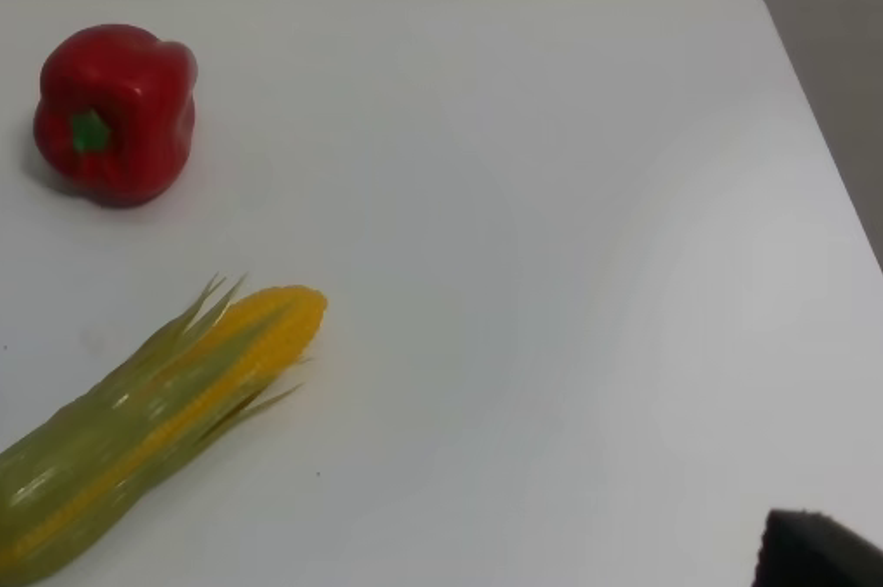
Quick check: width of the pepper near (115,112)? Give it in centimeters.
7.5 cm.

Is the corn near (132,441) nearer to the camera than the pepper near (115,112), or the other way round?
The corn.

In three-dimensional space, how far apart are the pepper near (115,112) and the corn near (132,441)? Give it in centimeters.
17.3 cm.

